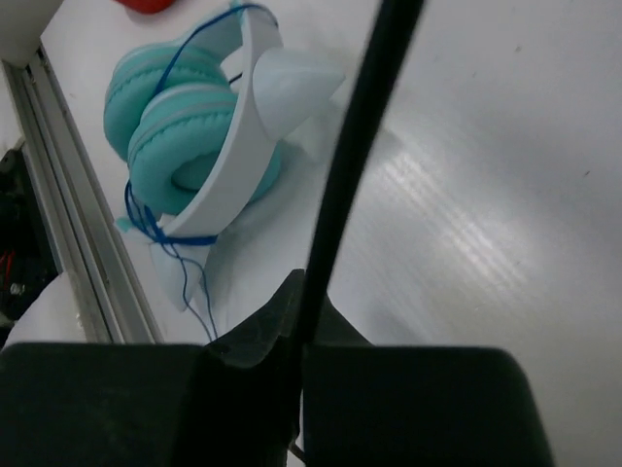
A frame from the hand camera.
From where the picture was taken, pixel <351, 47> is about 9.5 inches away.
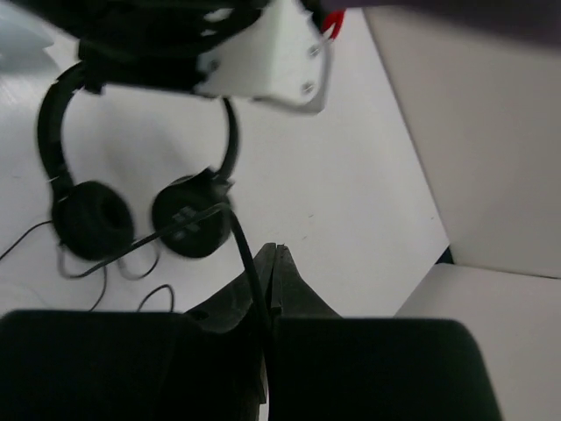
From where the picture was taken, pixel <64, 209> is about 10.7 inches away.
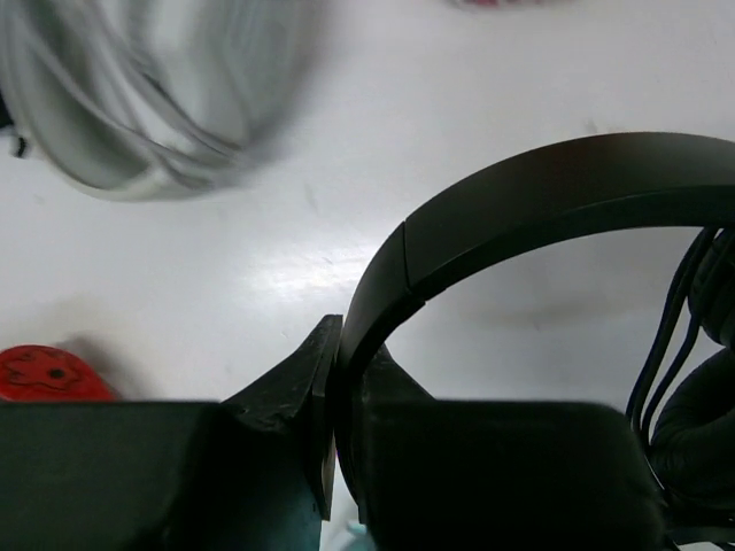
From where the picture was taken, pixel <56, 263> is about 13.4 inches away.
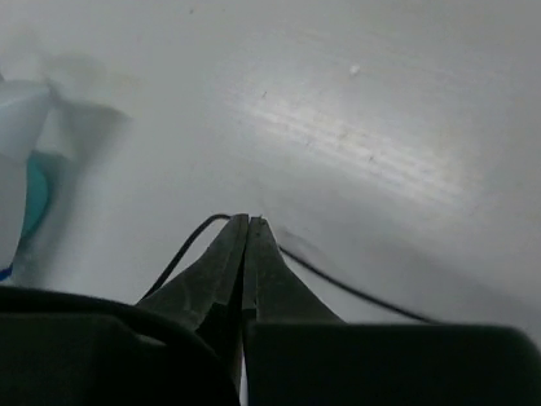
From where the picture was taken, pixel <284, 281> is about 3.8 inches away.
